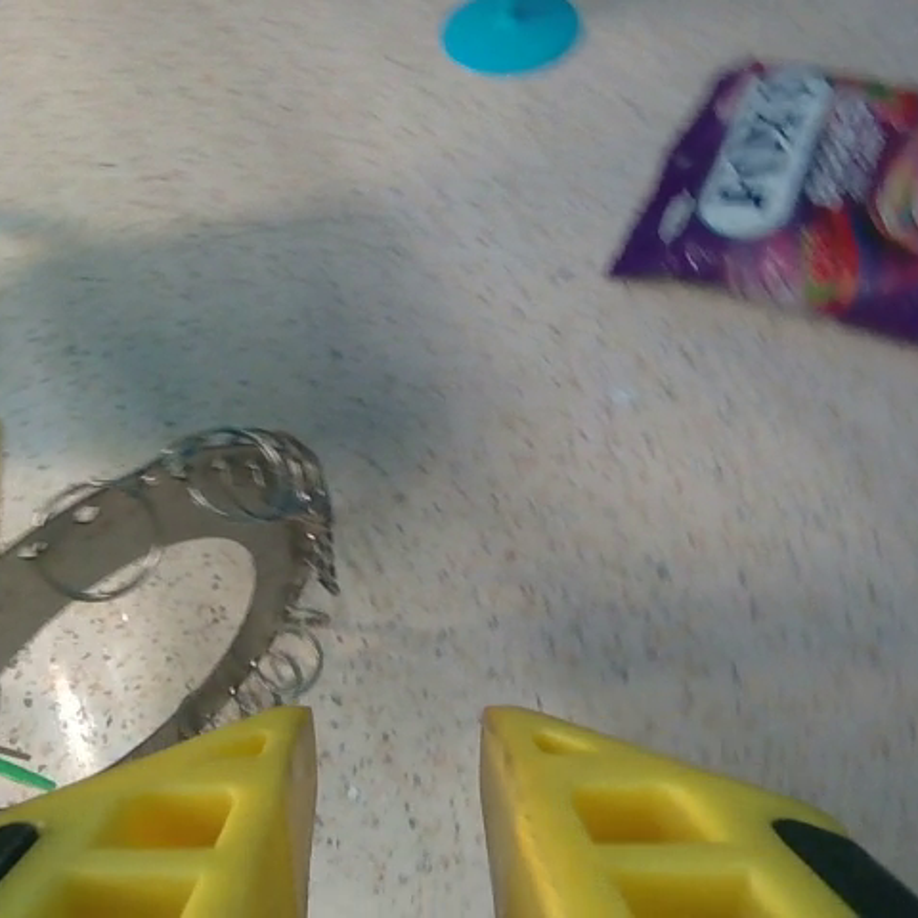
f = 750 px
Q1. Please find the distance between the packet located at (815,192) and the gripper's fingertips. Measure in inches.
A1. The distance separating the packet located at (815,192) from the fingertips is 11.6 inches.

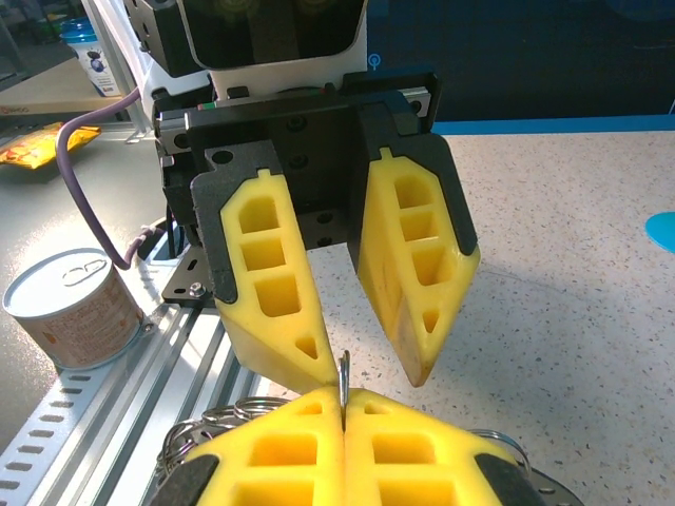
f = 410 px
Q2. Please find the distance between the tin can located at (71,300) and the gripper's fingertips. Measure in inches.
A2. The distance separating the tin can located at (71,300) from the fingertips is 10.6 inches.

